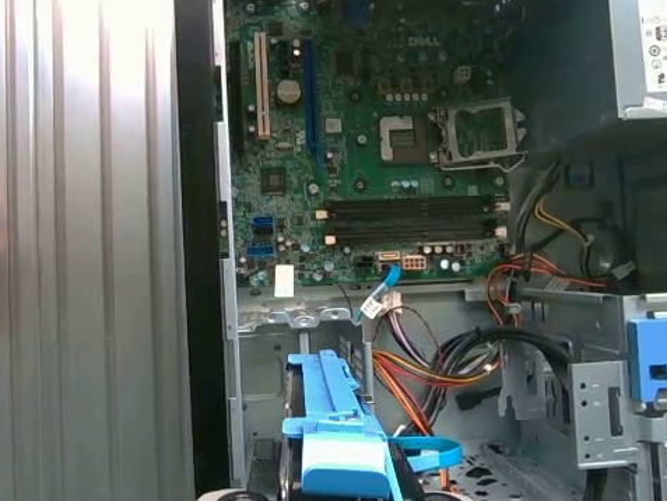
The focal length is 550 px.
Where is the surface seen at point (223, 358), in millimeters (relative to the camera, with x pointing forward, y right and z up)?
(293, -59, -58)

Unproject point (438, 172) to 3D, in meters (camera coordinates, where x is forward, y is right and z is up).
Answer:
(0.473, 0.088, 0.065)

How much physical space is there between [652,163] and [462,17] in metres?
0.195

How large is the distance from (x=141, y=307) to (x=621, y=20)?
0.403 meters

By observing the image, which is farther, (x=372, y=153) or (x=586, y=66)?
(x=372, y=153)

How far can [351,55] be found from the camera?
46.8 centimetres

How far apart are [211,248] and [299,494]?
0.639 feet

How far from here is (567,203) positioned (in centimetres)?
49.5

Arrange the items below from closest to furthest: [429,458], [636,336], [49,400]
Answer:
[429,458]
[636,336]
[49,400]

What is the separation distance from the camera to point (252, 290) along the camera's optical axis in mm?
454

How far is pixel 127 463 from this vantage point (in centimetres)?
45.5

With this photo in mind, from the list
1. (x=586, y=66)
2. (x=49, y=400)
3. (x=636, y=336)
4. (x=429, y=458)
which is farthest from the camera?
(x=49, y=400)

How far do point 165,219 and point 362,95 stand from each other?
0.197 meters

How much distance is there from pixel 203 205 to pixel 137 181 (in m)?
0.198

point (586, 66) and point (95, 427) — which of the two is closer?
point (586, 66)

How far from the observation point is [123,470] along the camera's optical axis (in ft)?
1.490

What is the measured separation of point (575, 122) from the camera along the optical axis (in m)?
0.387

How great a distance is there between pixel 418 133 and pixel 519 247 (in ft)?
0.414

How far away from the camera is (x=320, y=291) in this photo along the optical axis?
18.12 inches

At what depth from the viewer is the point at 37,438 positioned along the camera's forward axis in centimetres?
44.7

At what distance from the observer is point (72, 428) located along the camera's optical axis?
17.72 inches

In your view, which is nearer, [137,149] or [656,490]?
[656,490]

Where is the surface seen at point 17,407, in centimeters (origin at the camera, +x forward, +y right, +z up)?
(44.8, -26.8, -13.3)
